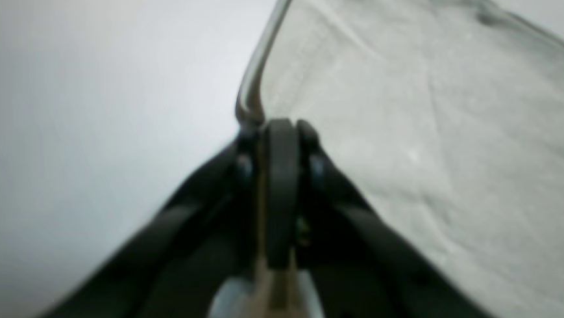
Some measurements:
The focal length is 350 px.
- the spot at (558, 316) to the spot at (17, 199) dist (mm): 198
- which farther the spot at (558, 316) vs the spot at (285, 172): spot at (558, 316)
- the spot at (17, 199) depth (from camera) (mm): 99
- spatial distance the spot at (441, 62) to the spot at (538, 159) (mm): 59
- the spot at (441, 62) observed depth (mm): 151
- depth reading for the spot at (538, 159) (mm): 154
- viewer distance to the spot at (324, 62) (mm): 137
